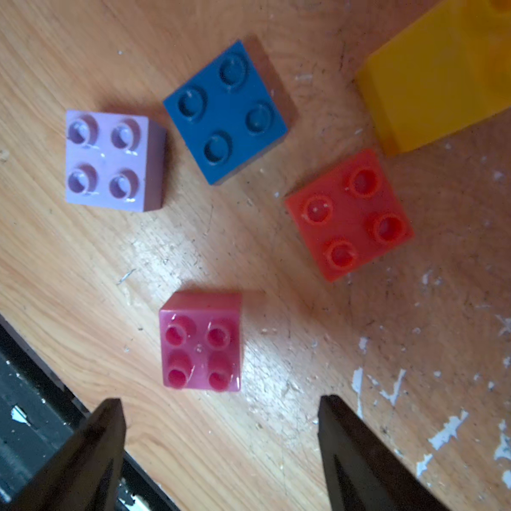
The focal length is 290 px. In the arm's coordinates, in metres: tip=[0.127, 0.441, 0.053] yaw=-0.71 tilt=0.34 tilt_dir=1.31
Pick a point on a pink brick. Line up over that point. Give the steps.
Pink brick: at (200, 341)
Spot straight below the gripper: (228, 384)
Offset right in the image ~ -0.011 m
Offset up in the image ~ 0.016 m
Image right, in the arm's axes = (cos(yaw), sin(yaw)) = (cos(-0.71), sin(-0.71)) = (0.758, -0.652)
Image up, in the arm's axes = (-sin(yaw), cos(yaw)) = (0.652, 0.758)
Move = offset right * image right + offset up * image up = -0.011 * (0.758, -0.652) + 0.016 * (0.652, 0.758) = (0.002, 0.019) m
New position = tip + move = (0.127, 0.441) + (0.002, 0.019) = (0.129, 0.460) m
Length of the move = sqrt(0.002**2 + 0.019**2) = 0.019 m
Lined up before the move (within 0.02 m)? 0.019 < 0.02, so yes
